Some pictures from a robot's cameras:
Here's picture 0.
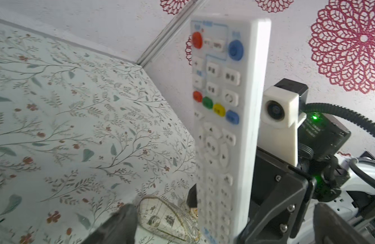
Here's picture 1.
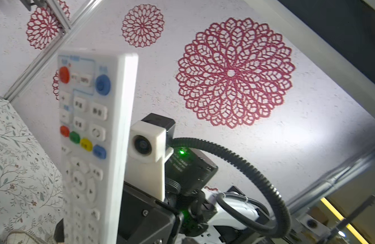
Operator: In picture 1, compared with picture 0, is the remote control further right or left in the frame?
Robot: left
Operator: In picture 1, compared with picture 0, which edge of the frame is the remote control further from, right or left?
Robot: right
